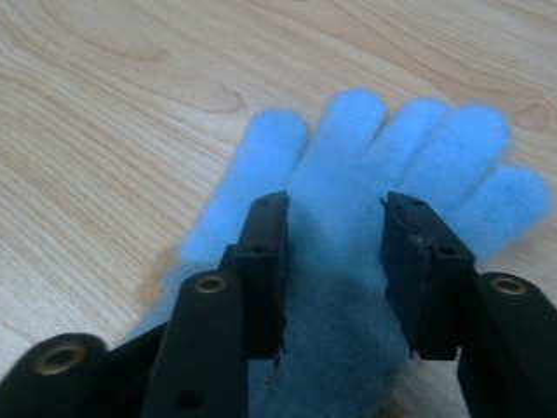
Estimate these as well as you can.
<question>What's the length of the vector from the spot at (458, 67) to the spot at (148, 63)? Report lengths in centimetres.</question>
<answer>12.2 cm</answer>
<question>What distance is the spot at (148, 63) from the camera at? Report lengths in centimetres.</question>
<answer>15.2 cm</answer>
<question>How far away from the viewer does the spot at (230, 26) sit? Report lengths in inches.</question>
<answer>6.3 in</answer>
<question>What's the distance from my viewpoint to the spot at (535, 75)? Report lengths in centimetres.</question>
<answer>14.1 cm</answer>
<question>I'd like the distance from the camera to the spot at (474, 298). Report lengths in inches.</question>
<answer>2.6 in</answer>
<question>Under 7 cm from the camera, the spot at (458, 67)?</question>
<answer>no</answer>
